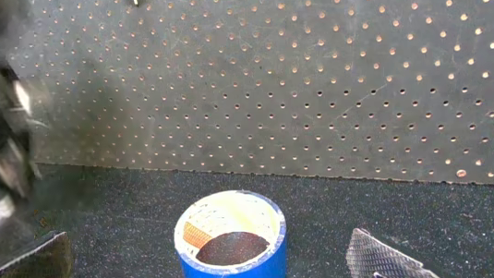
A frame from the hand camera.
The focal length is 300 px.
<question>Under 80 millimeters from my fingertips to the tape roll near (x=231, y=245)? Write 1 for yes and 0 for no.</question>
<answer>0</answer>
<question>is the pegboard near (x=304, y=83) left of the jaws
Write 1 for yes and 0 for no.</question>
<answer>0</answer>
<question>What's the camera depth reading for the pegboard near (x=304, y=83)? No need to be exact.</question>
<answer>about 317 millimeters</answer>
